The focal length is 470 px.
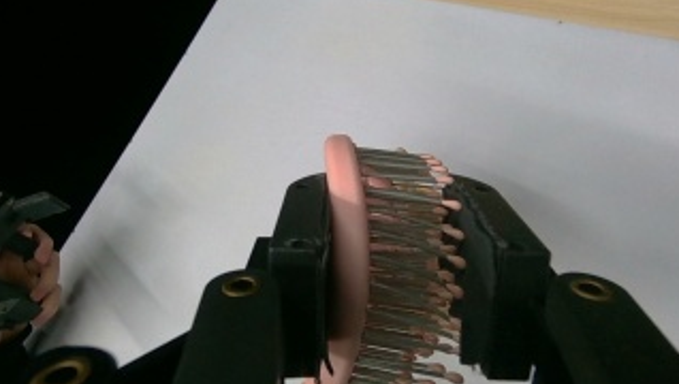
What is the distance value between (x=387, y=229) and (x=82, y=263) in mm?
516

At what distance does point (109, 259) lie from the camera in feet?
1.619

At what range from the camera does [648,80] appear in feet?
0.917

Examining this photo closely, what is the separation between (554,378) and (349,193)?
0.048 metres

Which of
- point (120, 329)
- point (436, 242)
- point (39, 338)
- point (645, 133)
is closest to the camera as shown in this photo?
point (436, 242)

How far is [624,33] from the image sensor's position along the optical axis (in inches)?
11.67

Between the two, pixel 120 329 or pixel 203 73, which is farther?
pixel 203 73

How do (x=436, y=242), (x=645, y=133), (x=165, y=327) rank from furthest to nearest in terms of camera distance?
(x=165, y=327)
(x=645, y=133)
(x=436, y=242)

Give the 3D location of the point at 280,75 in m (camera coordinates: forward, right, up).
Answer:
(0.453, -0.058, 0.114)

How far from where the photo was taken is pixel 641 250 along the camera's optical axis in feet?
0.830

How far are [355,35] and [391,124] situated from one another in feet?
0.355

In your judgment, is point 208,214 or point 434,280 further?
point 208,214

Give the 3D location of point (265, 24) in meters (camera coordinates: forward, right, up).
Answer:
(0.493, -0.079, 0.180)

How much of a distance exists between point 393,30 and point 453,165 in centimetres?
14.4

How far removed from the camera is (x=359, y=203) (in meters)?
0.092

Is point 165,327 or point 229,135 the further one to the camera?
point 229,135

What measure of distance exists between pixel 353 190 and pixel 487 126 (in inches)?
10.03

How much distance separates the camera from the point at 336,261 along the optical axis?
0.291 ft

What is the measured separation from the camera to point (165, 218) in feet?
1.542

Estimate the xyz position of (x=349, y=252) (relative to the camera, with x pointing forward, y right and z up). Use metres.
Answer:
(0.088, 0.002, -0.011)

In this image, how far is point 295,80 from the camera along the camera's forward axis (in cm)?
44.0

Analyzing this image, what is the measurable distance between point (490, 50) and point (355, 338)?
308mm

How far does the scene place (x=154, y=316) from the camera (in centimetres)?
42.9
